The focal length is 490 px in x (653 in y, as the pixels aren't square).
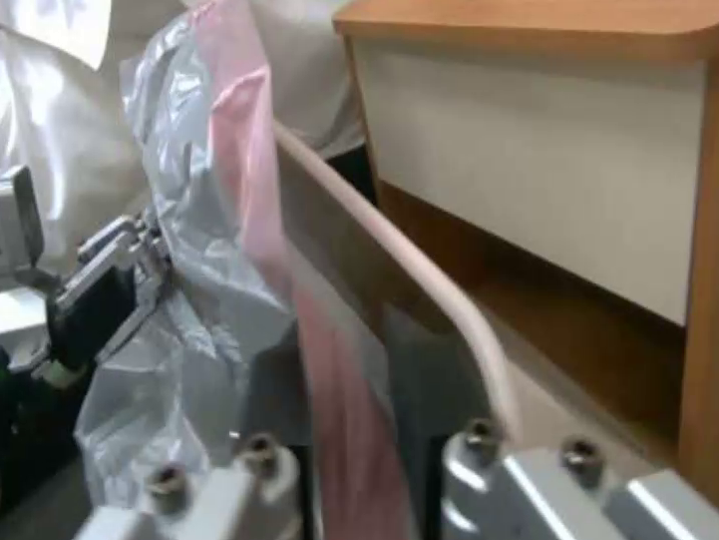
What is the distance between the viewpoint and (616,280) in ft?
1.28

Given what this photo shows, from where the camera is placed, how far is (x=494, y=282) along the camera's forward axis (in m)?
0.77

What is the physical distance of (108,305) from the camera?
266 mm

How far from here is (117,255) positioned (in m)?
0.26

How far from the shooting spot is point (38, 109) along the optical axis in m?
0.44

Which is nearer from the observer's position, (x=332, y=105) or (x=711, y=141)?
(x=711, y=141)

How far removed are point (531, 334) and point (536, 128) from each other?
13.44 inches

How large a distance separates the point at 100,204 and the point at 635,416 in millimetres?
606

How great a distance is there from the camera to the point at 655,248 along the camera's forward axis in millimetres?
352

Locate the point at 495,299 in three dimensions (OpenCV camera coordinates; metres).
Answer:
(0.200, 0.034, 0.746)

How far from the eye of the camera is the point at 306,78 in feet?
2.01

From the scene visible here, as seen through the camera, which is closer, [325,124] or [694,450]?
[694,450]

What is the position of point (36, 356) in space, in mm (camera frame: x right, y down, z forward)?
(-185, 37, 259)

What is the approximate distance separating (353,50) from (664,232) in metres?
0.35

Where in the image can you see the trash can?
(432,282)

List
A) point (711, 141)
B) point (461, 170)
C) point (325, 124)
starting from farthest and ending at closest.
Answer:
point (325, 124)
point (461, 170)
point (711, 141)

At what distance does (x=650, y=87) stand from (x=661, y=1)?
3.6 centimetres

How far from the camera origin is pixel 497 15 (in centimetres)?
37.8
